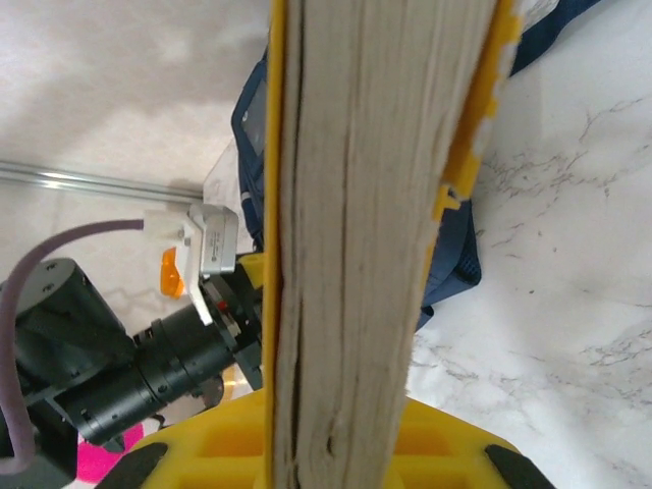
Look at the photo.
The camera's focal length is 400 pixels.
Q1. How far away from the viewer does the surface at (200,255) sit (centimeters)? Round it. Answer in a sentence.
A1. Along the camera's viewing axis, the surface at (200,255) is 26 cm out.

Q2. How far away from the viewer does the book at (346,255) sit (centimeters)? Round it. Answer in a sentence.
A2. Along the camera's viewing axis, the book at (346,255) is 5 cm out.

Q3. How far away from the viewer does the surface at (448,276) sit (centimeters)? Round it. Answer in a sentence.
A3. Along the camera's viewing axis, the surface at (448,276) is 30 cm out.

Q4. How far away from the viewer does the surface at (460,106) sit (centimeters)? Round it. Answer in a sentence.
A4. Along the camera's viewing axis, the surface at (460,106) is 5 cm out.

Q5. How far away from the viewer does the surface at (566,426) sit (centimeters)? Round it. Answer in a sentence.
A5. Along the camera's viewing axis, the surface at (566,426) is 24 cm out.

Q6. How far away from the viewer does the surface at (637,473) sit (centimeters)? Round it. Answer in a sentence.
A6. Along the camera's viewing axis, the surface at (637,473) is 21 cm out.

